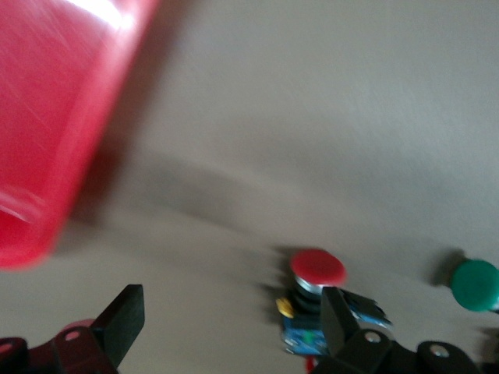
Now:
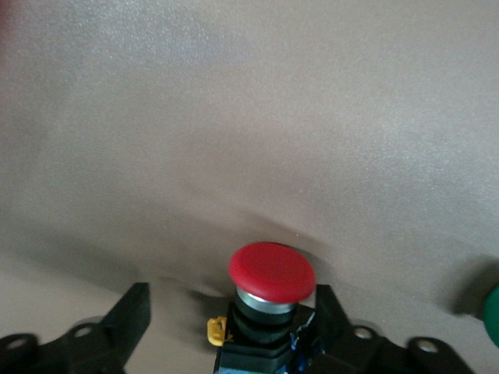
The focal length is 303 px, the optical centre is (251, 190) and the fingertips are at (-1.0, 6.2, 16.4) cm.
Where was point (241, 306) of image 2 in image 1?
[301, 290]
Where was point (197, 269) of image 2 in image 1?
[265, 268]
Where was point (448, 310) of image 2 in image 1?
[428, 283]
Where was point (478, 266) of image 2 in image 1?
[446, 254]
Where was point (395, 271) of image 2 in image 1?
[393, 261]
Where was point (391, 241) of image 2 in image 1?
[389, 241]
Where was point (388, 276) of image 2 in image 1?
[388, 264]
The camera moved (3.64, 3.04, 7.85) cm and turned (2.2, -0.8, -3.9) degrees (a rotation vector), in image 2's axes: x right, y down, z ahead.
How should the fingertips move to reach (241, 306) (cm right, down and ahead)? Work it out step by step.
Same point in image 1: (301, 290)
Lens distortion: small
With the camera's turn undone = (301, 290) rotated by (-2.2, 0.8, 3.9) degrees = (299, 307)
Shift in x = 299 - 241 = 58 px
Pixels from centre = 299 - 251 = 48 px
Depth = (focal length * move right - pixels from centre * move ahead) / shift = (303 * 3.64 - 48 * 7.85) / 58 = (1102.92 - 376.8) / 58 = 726.12 / 58 = 12.5 cm
Right of the camera = (x - centre x) * depth / focal length = (241 - 251) * 12.5 / 303 = -0.4 cm
Down from the camera = (y - centre y) * depth / focal length = (306 - 190) * 12.5 / 303 = 4.8 cm
From the fingertips = (right, down, depth) - fingertips = (-0.4, 4.8, 12.5) - (-1.0, 6.2, 16.4) = (0.6, -1.4, -3.9) cm
Is that point where the fingertips would close? maybe
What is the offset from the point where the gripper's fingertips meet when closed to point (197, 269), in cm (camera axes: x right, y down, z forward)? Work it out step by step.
Same point in image 1: (265, 268)
Lens distortion: small
With the camera's turn undone = (265, 268) rotated by (-2.2, 0.8, 3.9) degrees = (264, 282)
Shift in x = 264 - 197 = 67 px
Pixels from centre = 264 - 251 = 13 px
Depth = (focal length * move right - pixels from centre * move ahead) / shift = (303 * 3.64 - 13 * 7.85) / 67 = (1102.92 - 102.05) / 67 = 1000.87 / 67 = 14.9 cm
Right of the camera = (x - centre x) * depth / focal length = (197 - 251) * 14.9 / 303 = -2.7 cm
Down from the camera = (y - centre y) * depth / focal length = (269 - 190) * 14.9 / 303 = 3.9 cm
From the fingertips = (right, down, depth) - fingertips = (-2.7, 3.9, 14.9) - (-1.0, 6.2, 16.4) = (-1.7, -2.3, -1.5) cm
Is that point where the fingertips would close? no
